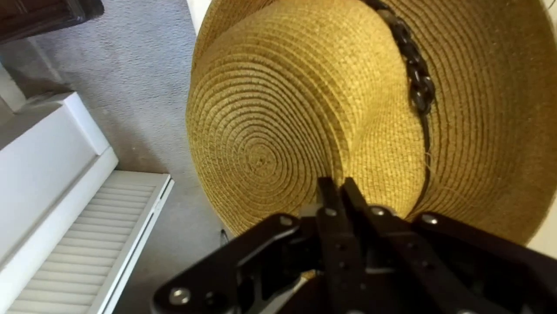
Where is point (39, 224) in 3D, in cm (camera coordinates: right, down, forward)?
(-82.0, 22.4, 109.0)

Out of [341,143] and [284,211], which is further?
[284,211]

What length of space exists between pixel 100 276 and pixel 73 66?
0.768m

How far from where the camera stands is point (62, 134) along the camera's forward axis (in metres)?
1.195

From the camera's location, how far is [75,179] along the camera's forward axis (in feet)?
4.159

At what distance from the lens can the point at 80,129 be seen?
4.198 feet

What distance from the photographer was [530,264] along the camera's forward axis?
0.316ft

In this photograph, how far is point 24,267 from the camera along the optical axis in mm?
1021

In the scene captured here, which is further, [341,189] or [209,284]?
[341,189]

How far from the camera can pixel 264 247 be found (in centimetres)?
10.5

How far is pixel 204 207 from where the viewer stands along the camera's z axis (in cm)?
161.1

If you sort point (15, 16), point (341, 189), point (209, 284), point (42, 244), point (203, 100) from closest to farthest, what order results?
point (209, 284), point (341, 189), point (203, 100), point (15, 16), point (42, 244)

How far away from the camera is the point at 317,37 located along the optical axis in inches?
6.53

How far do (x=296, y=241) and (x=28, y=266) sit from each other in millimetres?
1273

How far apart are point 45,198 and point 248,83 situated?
1.267 meters

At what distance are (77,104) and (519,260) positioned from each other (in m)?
1.472

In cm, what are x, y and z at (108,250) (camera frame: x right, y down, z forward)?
(-62.3, 33.4, 115.6)

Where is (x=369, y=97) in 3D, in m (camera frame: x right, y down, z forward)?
(0.048, -0.033, 0.172)

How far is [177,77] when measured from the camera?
1.189m

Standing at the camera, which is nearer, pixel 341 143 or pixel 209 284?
pixel 209 284

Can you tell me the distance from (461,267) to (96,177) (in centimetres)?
149.8

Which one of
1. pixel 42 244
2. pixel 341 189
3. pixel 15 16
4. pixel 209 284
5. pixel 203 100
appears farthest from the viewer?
pixel 42 244

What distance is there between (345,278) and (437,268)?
0.027m
